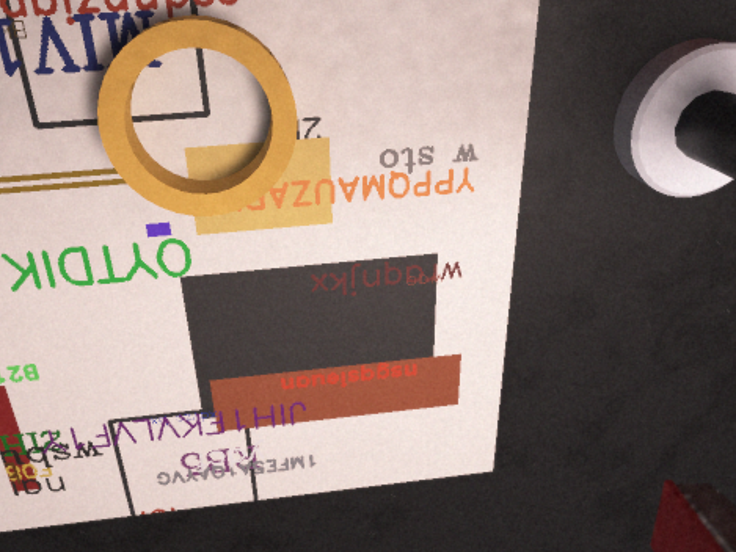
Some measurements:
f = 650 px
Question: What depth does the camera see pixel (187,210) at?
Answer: 35.1 centimetres

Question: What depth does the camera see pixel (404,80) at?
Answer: 36.6 centimetres

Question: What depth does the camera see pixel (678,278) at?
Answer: 46.5 centimetres

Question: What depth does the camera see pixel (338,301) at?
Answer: 42.2 centimetres

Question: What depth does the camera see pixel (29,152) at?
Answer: 34.5 centimetres

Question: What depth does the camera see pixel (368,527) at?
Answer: 52.4 centimetres

